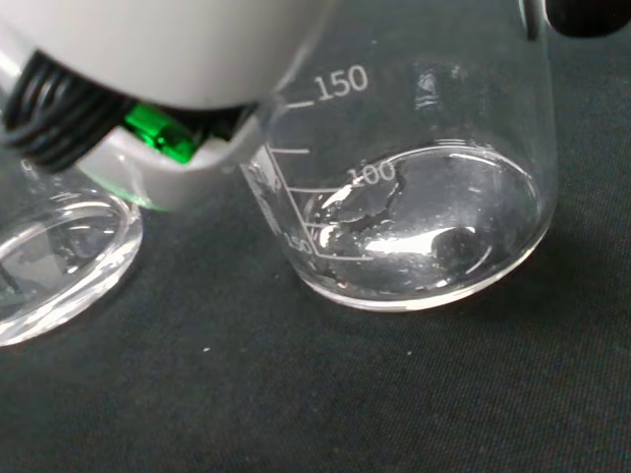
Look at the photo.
> is pixel 572,464 further away than 9 inches from cam
No.
> I'm checking: pixel 571,392 further than 2 inches from the camera?
Yes.
> I want the one farther from the camera, pixel 284,421 or pixel 6,203.
Pixel 6,203.
> Pixel 584,136 — depth?
About 6.2 inches.
> Quick one: depth of pixel 242,196?
About 7.2 inches.
> Determine the distance from pixel 284,421 to pixel 60,179.
About 4.9 inches.
> From the camera, how far is pixel 60,179?
About 8.0 inches.
